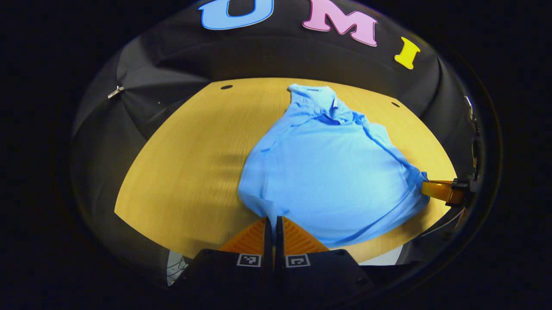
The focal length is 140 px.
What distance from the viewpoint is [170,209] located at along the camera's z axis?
0.547 feet

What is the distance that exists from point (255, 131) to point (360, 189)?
23.9 centimetres

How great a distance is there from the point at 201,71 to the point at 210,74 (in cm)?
5.4

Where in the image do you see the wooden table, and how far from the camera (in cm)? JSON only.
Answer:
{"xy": [185, 172], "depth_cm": 21.9}

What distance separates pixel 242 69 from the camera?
51.0 cm

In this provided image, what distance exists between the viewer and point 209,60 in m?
0.425

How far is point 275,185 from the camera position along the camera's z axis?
0.196 meters

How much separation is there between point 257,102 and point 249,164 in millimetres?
265

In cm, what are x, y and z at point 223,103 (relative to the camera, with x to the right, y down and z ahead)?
(-16.8, -20.1, 39.9)

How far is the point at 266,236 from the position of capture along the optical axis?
0.101m

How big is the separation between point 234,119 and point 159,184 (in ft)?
0.810

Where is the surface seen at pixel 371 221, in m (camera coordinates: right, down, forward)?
(0.144, 0.108, 0.147)

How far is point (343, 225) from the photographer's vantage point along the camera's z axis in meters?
0.150

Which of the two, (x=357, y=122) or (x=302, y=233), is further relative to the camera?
(x=357, y=122)

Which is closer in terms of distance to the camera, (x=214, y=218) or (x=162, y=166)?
(x=214, y=218)

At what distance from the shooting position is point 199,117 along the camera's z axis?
0.346 meters

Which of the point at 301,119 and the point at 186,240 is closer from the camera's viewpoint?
the point at 186,240

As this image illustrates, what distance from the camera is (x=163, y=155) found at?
0.248 meters
